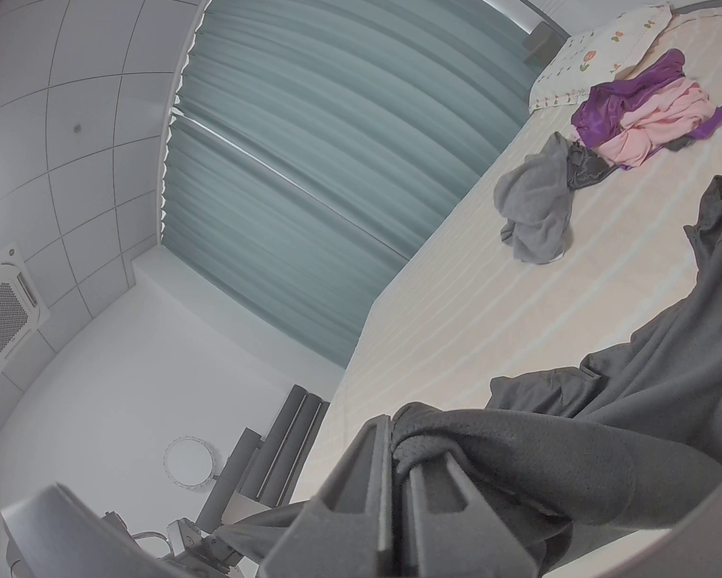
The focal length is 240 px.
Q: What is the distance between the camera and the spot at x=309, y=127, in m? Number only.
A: 1.48
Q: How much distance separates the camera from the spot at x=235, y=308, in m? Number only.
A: 2.66
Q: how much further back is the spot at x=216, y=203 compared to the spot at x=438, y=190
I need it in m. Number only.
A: 0.58
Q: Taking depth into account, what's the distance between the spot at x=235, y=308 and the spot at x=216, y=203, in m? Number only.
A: 1.17
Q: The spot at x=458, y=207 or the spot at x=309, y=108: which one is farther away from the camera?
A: spot at x=309, y=108
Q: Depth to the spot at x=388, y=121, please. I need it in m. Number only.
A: 1.33
